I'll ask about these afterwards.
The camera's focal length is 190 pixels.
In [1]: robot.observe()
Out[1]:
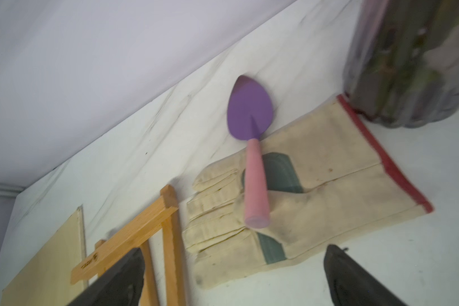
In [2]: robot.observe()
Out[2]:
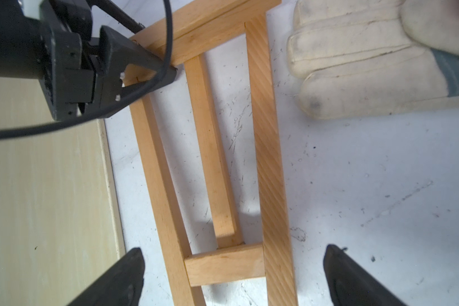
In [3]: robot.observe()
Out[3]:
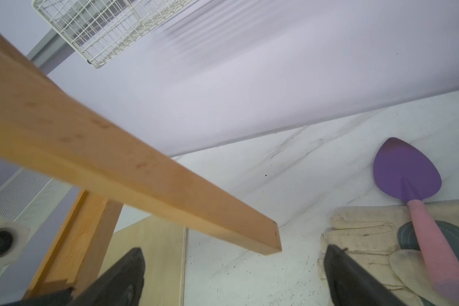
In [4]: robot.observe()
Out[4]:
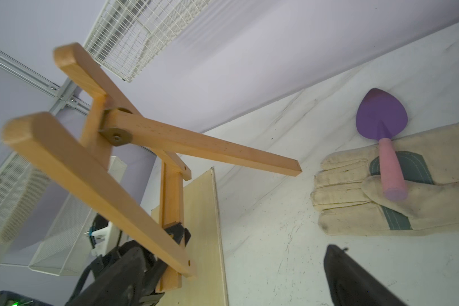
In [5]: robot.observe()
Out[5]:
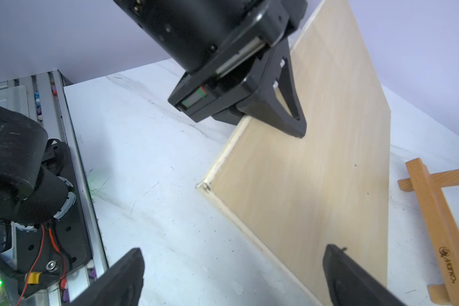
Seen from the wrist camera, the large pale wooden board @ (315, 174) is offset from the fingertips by 75 millimeters to the right.
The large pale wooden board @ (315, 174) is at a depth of 171 millimeters.
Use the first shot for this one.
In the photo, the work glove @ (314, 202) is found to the right of the gripper.
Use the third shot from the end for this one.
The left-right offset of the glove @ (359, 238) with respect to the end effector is 170 millimeters to the right.
